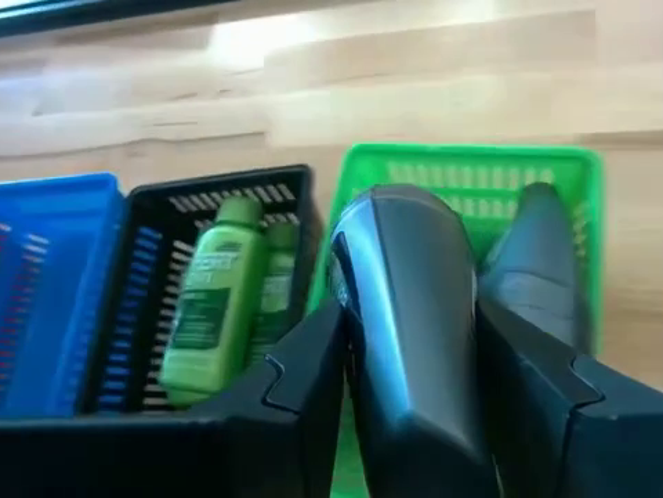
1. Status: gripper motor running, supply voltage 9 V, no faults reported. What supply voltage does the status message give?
9 V
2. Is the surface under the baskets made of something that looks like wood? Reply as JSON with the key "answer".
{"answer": "yes"}
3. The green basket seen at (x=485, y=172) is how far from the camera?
About 0.200 meters.
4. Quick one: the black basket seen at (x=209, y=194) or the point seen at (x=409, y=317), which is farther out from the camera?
Probably the black basket.
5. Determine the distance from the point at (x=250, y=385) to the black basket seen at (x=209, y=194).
Close to 0.199 meters.
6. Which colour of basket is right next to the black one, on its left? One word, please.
Blue
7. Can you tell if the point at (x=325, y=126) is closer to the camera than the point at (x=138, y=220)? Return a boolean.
False
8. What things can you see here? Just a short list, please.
Baskets, green bottles, grey objects, gripper fingers
